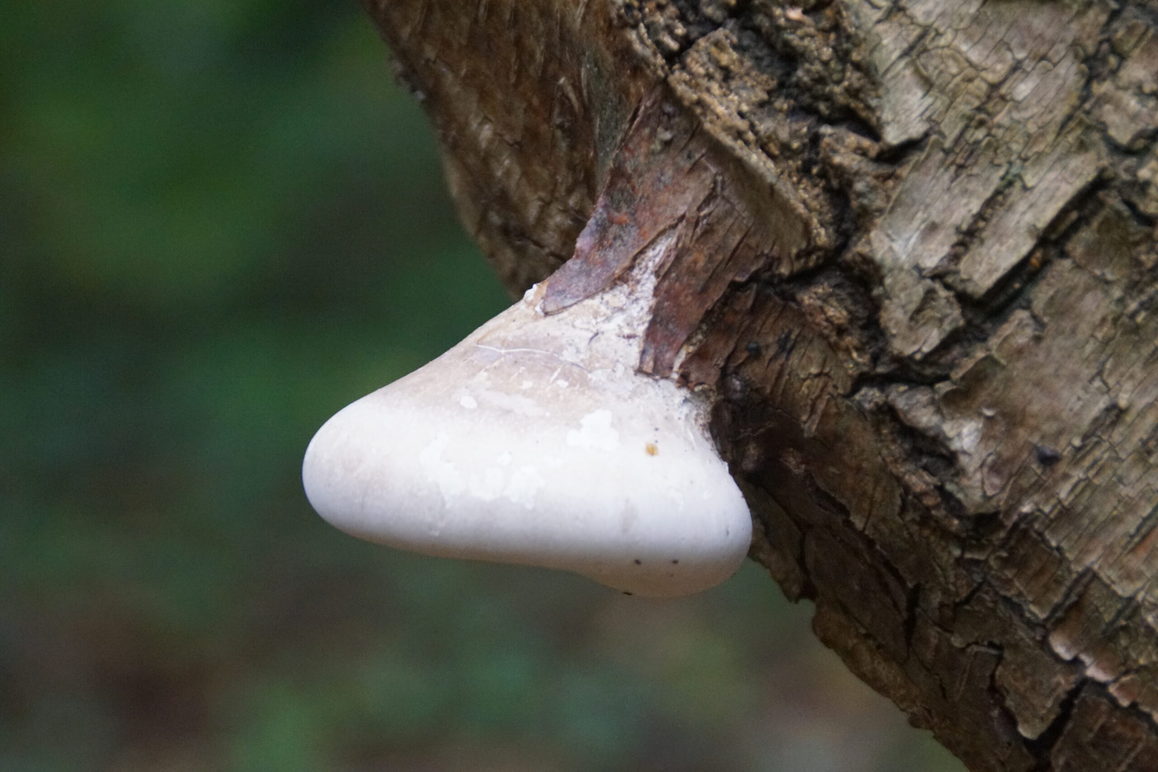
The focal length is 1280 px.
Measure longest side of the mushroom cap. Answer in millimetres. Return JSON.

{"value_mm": 85}

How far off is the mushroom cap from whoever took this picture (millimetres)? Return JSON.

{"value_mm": 249}

